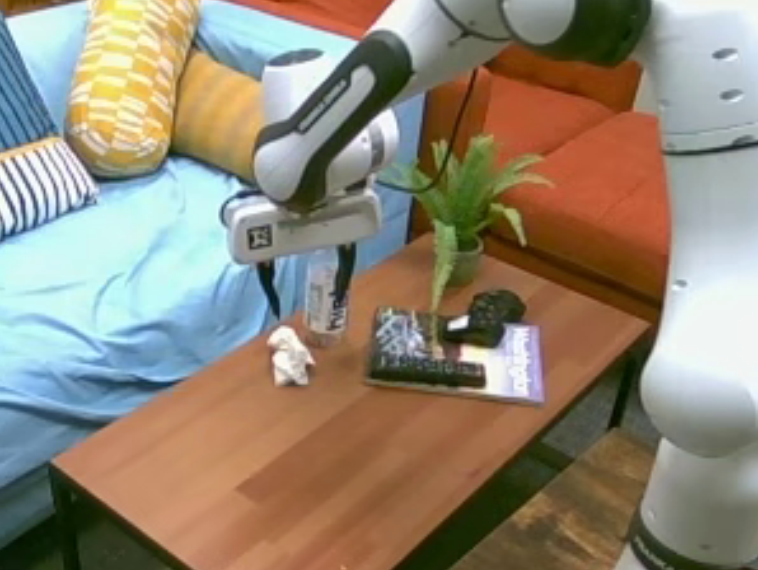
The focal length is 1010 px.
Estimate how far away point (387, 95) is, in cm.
96.0
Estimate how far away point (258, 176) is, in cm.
109.7
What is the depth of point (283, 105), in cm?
115.9
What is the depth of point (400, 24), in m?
0.935
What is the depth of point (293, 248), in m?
1.289
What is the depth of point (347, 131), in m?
1.001
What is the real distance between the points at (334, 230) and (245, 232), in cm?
11.8
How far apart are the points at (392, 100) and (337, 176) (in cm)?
14.2
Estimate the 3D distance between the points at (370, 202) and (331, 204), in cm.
5.0
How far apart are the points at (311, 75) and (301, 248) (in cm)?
23.6
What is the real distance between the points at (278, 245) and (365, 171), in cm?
19.0
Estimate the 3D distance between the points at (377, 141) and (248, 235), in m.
0.221
